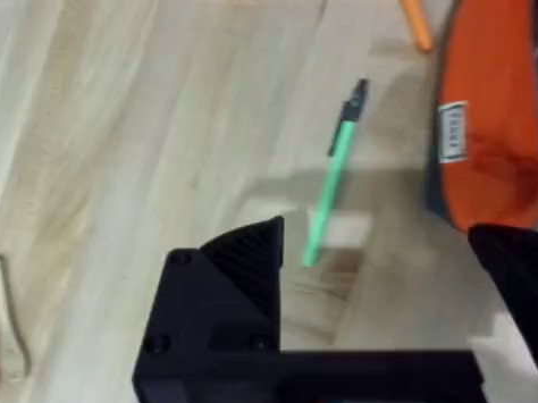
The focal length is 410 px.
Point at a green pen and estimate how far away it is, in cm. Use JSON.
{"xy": [328, 194], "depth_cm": 30.9}
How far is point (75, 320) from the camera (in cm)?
35.4
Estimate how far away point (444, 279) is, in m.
0.30
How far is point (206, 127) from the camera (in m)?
0.34
